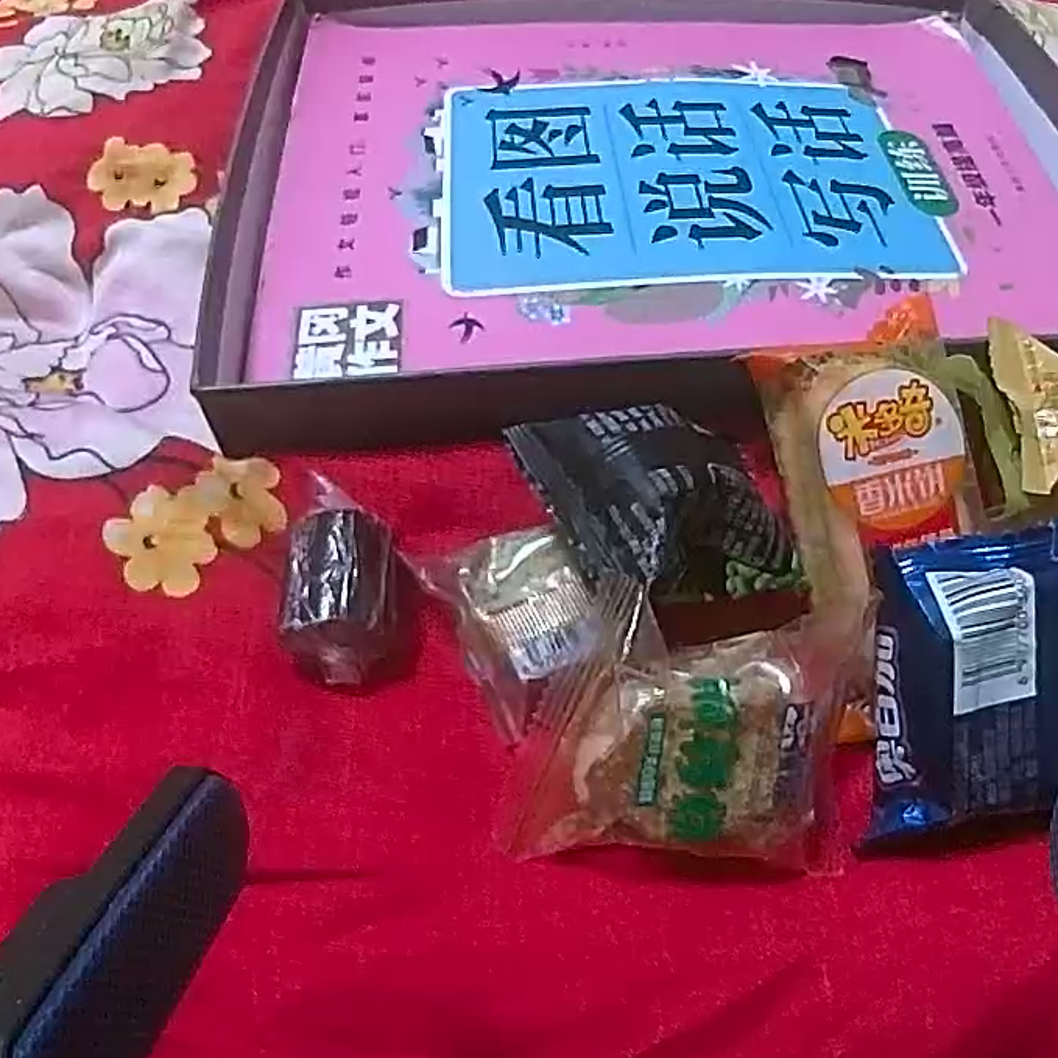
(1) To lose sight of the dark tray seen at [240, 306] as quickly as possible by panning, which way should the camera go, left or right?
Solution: right
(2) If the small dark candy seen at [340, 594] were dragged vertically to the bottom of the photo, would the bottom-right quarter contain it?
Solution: no
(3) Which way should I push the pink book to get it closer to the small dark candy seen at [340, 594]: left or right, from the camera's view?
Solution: left
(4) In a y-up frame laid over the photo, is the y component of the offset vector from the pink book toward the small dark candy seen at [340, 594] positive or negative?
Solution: negative
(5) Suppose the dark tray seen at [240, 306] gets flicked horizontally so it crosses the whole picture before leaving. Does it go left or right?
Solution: right
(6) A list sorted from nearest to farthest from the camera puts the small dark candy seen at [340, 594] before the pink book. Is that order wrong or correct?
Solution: correct
